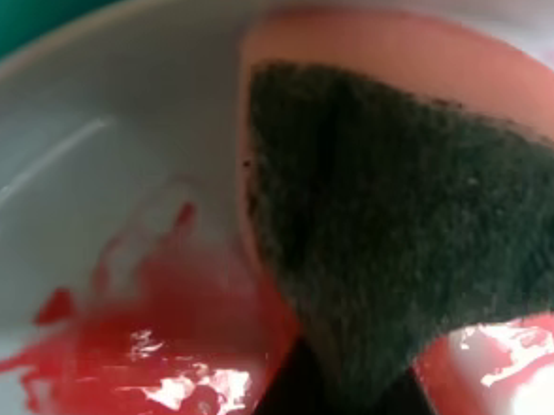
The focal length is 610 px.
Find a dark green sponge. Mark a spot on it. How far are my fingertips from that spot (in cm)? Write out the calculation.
Where the fingertips would meet: pixel (336, 367), depth ≈ 9.5 cm
Dark green sponge: pixel (439, 227), depth ≈ 7.6 cm
Forward = object depth − fingertip depth = 7.6 − 9.5 = -1.9 cm
Right of the fingertips ≈ 1.3 cm
Down from the fingertips ≈ -2.4 cm
Total distance = √(forward² + right² + down²) = √((-1.9)² + 1.3² + (-2.4)²) = 3.3 cm
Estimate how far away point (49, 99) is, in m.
0.086
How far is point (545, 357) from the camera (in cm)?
10.6
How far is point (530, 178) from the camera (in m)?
0.078
